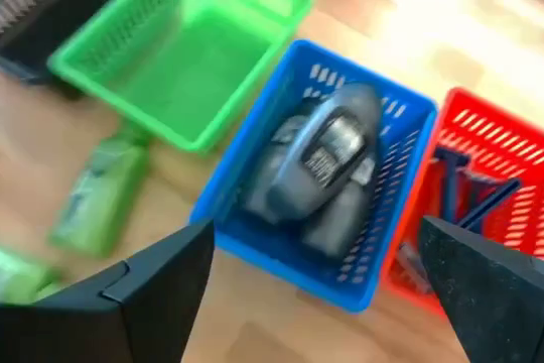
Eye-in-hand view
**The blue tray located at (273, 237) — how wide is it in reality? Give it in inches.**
It measures about 4.2 in.

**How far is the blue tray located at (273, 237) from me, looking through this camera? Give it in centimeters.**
Somewhere near 22.4 cm.

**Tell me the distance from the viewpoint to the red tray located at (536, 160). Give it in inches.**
Roughly 9.6 in from the viewpoint.

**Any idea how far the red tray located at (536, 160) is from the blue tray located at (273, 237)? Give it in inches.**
Roughly 8.1 in in a straight line.

